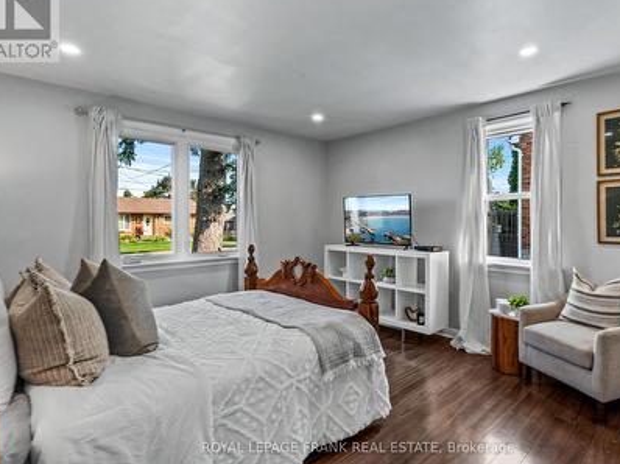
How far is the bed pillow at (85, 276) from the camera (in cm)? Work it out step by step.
Edges: (91, 260), (79, 293)
Actual size ~ 17.9 cm
Size in pixels = sqrt((91 - 79)**2 + (293 - 260)**2) = 35 px
Focal length ~ 350 px
Depth = focal length * actual size / size in pixels = 350 * 17.9 / 35 = 179.0 cm
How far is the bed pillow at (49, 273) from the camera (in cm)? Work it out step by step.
Edges: (33, 260), (70, 289)
Actual size ~ 25.7 cm
Size in pixels = sqrt((70 - 33)**2 + (289 - 260)**2) = 47 px
Depth = focal length * actual size / size in pixels = 350 * 25.7 / 47 = 191.4 cm
